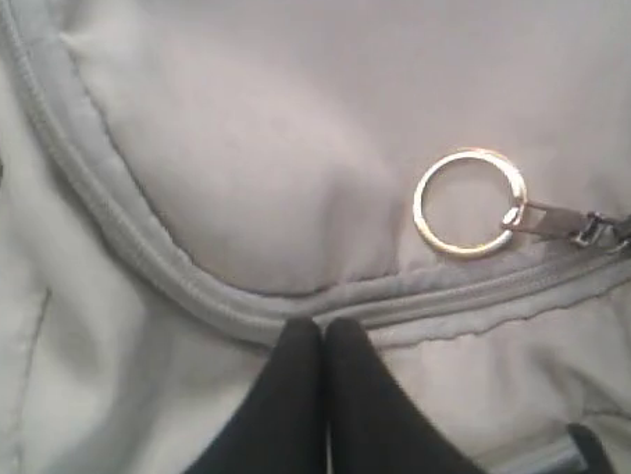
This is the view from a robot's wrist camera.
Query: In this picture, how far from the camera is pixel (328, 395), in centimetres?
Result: About 9.7 centimetres.
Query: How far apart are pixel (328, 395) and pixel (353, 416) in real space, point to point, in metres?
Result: About 0.011 metres.
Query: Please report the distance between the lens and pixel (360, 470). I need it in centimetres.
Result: About 7.5 centimetres.
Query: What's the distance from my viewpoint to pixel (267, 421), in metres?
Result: About 0.086 metres.
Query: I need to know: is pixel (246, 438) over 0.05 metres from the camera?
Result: Yes.
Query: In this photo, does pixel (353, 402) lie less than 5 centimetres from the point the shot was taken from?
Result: No.
